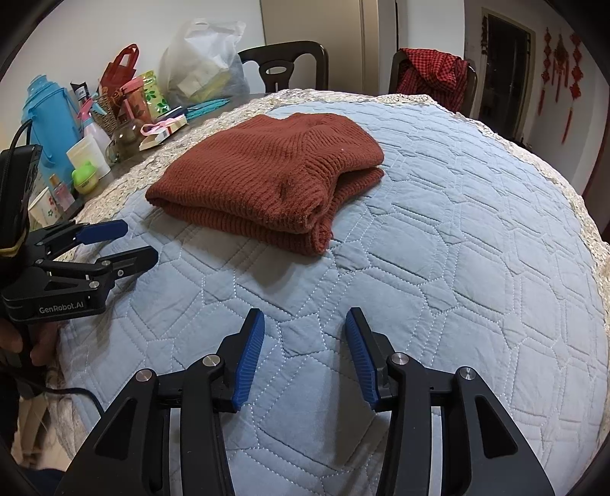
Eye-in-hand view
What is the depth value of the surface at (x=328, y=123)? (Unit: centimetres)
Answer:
About 22.0 centimetres from the camera.
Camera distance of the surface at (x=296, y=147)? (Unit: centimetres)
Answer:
It's 17.0 centimetres away.
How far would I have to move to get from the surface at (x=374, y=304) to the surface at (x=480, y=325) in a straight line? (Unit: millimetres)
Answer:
I get 71 millimetres.
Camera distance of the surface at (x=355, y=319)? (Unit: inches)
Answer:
4.2 inches or so.
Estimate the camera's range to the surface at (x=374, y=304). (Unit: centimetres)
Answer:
Its depth is about 12.6 centimetres.
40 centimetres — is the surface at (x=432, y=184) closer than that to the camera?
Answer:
yep
